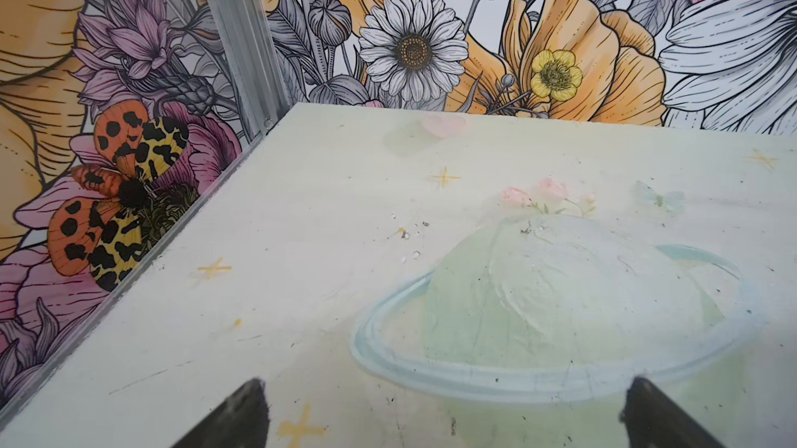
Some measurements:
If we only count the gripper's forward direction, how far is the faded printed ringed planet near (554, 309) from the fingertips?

12.2 centimetres

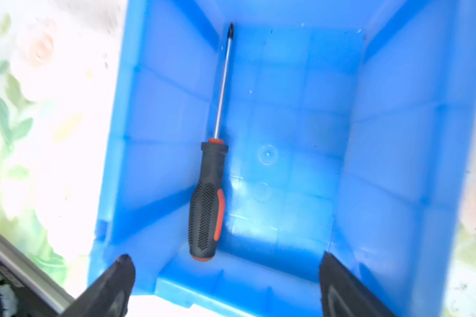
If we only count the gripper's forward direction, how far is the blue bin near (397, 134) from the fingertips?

3.8 centimetres

